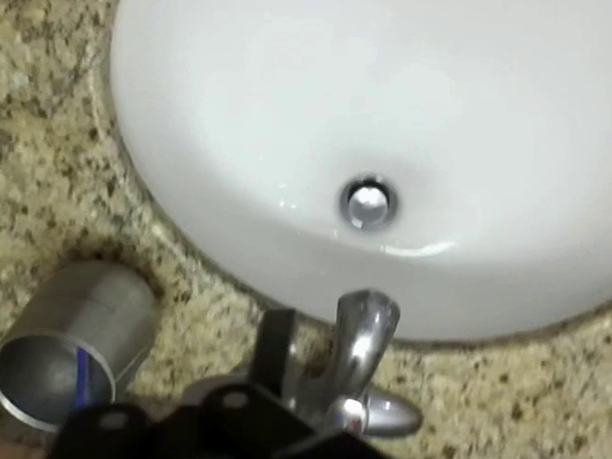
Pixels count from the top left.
How far away does the spot at pixel column 248, row 47 sit from the point where this was shot? Reply in plain English. 45.6 cm, roughly.
Determine whether the spot at pixel column 67, row 354 is positioned at a distance of less than 100 cm from the camera. True or false? True.
Which has the larger distance to the camera, the spot at pixel column 40, row 27 or the spot at pixel column 183, row 331? Reply in plain English. The farther one is the spot at pixel column 183, row 331.
